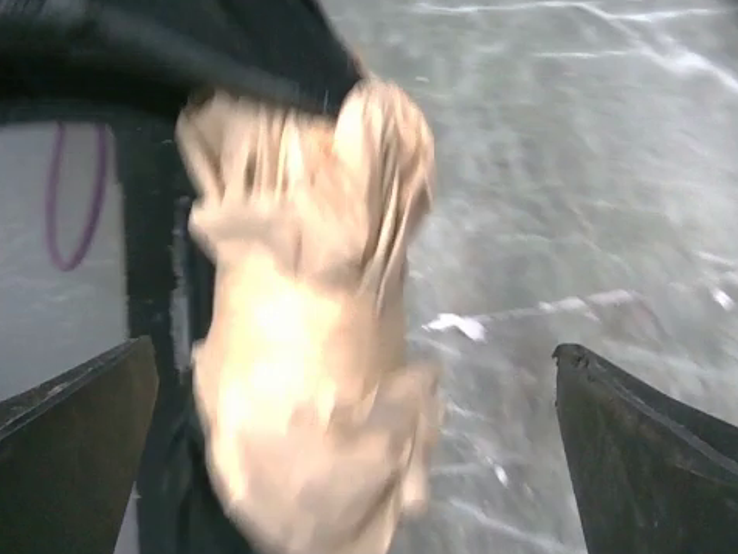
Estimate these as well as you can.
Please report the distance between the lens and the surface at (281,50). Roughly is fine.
approximately 184 mm
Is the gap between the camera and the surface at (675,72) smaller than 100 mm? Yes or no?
no
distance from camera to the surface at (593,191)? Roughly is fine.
approximately 355 mm
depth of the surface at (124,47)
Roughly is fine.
approximately 167 mm
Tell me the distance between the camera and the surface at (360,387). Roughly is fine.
approximately 186 mm
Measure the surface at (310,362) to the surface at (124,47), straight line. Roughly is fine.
approximately 93 mm
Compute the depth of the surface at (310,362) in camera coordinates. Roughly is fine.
approximately 184 mm
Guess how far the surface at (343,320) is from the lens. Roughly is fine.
approximately 185 mm
